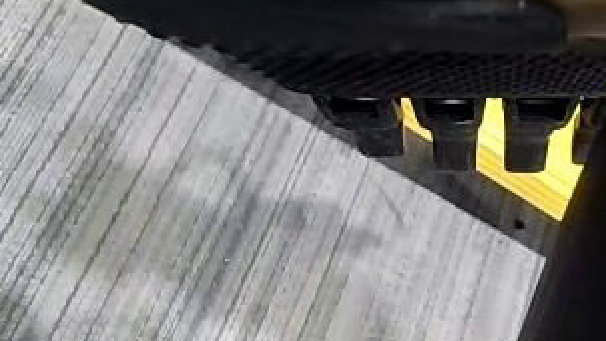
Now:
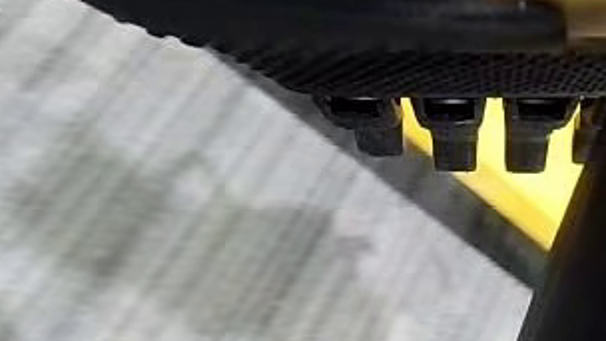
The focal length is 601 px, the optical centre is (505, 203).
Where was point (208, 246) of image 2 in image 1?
[153, 212]
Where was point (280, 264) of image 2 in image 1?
[229, 222]
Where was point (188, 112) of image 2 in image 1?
[113, 80]
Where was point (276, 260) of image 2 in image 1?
[225, 219]
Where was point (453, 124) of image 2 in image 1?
on the gripper
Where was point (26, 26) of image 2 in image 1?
out of view
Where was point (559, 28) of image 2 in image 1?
on the gripper
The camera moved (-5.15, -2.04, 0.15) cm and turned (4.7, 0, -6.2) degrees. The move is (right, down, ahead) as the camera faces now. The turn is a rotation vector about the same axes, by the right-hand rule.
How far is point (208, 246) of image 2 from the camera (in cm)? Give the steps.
In image 1: (153, 212)
Lens distortion: small
Corrected for the turn = (153, 212) rotated by (-4.7, 0, 6.2) degrees = (151, 223)
Shift in x = 151 - 208 = -57 px
Pixels from centre = 151 - 505 = -354 px
Depth = (focal length · move right - pixels from centre · move ahead) / shift = (601 · (-5.15) - (-354) · 0.15) / (-57) = (-3095.15 - (-53.1)) / (-57) = -3042.05 / (-57) = 53.4 cm
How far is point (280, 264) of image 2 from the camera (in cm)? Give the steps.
In image 1: (229, 222)
Lens distortion: small
Corrected for the turn = (229, 222) rotated by (-4.7, 0, 6.2) degrees = (225, 241)
Shift in x = 225 - 280 = -55 px
Pixels from centre = 225 - 505 = -280 px
Depth = (focal length · move right - pixels from centre · move ahead) / shift = (601 · (-5.15) - (-280) · 0.15) / (-55) = (-3095.15 - (-42)) / (-55) = -3053.15 / (-55) = 55.5 cm
